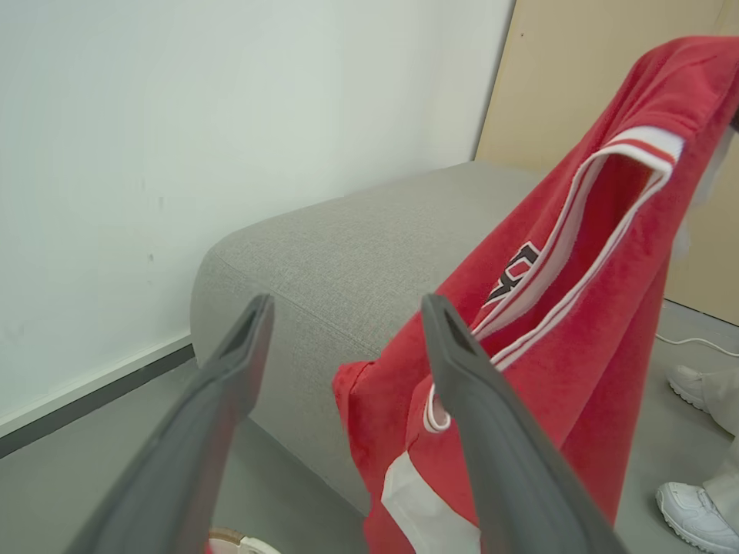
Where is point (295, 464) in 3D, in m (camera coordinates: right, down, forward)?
(-0.124, 0.315, 0.599)

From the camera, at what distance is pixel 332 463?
17.87 inches

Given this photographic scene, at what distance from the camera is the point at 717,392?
0.798m

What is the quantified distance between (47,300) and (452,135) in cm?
127.1

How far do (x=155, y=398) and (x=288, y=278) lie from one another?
1.345ft

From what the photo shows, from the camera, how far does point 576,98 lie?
4.070ft

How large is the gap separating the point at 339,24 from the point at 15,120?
1.951 ft

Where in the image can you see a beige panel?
(616, 73)

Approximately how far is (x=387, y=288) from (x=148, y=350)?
493 millimetres

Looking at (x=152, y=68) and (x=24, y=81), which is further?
(x=152, y=68)

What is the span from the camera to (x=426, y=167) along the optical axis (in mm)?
1298

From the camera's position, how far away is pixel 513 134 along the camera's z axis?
1.383 metres

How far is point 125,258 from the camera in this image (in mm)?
573

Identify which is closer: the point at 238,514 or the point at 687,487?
the point at 238,514

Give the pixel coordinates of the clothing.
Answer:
[567,307]

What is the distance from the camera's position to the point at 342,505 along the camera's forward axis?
21.79 inches

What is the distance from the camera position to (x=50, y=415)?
548mm

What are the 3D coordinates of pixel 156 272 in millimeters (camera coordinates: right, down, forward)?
(-374, -8, 627)

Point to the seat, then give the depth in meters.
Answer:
(328, 255), 0.520 meters

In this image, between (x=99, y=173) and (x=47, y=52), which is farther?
(x=99, y=173)
